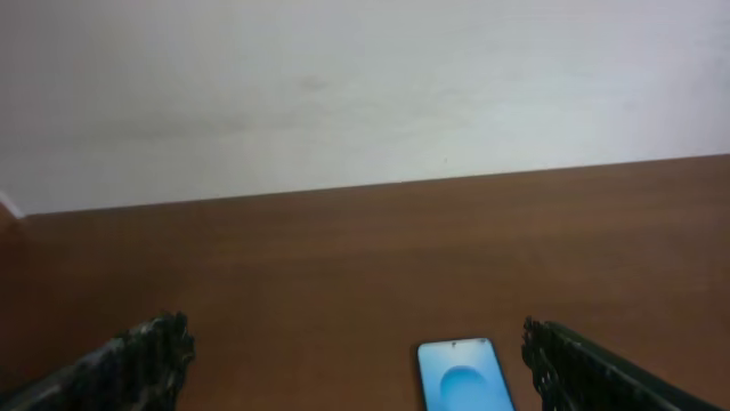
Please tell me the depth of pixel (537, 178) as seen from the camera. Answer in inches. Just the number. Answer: 23.1
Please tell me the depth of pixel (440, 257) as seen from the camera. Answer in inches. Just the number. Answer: 18.6
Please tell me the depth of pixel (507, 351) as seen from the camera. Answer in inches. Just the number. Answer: 14.4
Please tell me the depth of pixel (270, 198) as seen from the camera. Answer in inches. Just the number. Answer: 23.8
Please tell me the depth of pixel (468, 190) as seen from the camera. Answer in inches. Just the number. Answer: 22.7
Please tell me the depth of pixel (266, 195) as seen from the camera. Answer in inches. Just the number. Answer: 24.1
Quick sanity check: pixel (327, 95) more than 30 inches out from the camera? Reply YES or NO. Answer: NO.
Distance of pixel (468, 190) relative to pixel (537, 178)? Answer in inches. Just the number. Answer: 4.5
